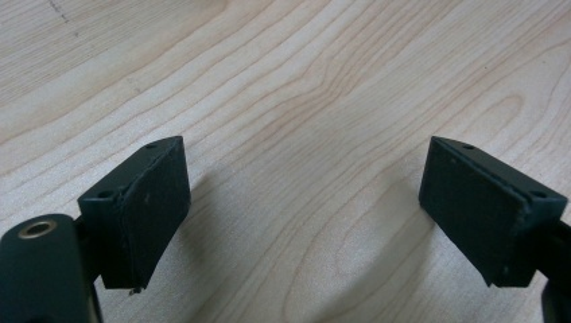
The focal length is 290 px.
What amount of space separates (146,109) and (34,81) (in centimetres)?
5.0

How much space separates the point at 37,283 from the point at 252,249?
0.183ft

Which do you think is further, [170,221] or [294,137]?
[294,137]

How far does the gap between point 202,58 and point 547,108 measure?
14.4 centimetres

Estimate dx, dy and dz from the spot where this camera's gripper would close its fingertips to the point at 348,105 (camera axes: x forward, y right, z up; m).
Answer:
(0.005, 0.015, 0.024)

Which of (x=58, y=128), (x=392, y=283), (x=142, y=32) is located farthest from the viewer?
(x=142, y=32)

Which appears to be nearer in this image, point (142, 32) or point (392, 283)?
point (392, 283)

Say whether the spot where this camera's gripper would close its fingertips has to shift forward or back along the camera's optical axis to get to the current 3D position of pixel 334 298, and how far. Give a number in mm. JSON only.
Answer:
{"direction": "back", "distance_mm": 23}

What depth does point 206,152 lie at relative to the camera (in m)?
0.108

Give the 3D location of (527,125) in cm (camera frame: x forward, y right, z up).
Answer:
(11.4, 9.5, 1.4)

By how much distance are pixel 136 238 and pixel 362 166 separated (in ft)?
0.248

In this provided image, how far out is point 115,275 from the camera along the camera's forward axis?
64mm

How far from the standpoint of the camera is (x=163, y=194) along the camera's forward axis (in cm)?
7.7

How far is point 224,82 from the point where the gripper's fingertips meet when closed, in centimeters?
5.0

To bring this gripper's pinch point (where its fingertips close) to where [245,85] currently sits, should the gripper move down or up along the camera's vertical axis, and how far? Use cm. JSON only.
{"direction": "up", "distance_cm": 3.3}

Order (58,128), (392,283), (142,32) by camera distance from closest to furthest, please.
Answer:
(392,283) < (58,128) < (142,32)

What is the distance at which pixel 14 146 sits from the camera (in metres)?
0.107

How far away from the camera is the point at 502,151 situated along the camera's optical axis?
0.109m

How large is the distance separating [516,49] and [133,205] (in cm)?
16.4

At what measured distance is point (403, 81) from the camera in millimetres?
122

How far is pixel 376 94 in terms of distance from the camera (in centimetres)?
11.9

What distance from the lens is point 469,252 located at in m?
0.072

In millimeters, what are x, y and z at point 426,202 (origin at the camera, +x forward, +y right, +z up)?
(98, 47, -14)

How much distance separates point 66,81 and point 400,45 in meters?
0.143

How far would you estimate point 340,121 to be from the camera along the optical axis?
0.114 meters

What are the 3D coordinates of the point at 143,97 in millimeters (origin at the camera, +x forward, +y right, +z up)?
(117, -57, 26)

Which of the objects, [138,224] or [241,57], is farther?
[241,57]
